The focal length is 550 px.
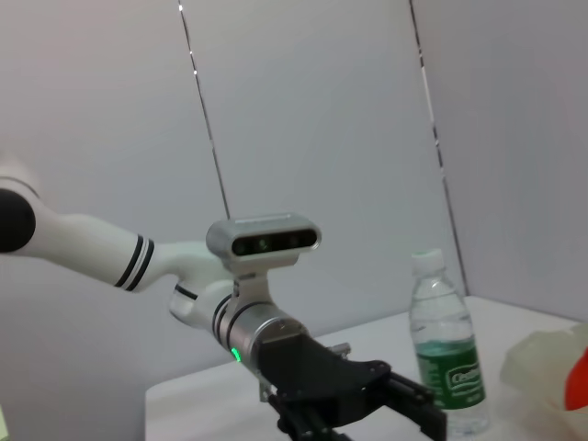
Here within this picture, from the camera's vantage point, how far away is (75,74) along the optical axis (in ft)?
2.808

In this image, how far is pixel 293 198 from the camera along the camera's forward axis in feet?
3.138

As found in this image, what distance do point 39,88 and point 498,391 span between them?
0.753 metres

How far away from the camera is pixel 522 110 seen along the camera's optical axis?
795 mm

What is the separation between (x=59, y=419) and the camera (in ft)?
2.808

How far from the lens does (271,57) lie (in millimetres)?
941

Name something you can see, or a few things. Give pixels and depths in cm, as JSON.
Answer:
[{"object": "bottle", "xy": [447, 363], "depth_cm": 52.3}]

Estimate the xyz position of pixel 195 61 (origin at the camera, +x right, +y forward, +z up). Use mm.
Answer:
(-170, 907, 261)

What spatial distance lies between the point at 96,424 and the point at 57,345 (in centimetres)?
13.7

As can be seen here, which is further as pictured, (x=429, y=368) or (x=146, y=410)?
(x=146, y=410)

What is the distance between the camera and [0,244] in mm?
501

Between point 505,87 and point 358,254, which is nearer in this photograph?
point 505,87

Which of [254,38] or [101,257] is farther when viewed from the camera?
[254,38]

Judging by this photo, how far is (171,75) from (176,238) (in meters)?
0.262

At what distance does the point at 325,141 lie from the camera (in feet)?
3.177

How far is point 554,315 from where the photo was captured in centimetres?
81.7

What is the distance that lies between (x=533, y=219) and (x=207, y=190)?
50.7 centimetres

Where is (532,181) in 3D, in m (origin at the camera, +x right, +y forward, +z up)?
(0.334, 0.806, 0.058)
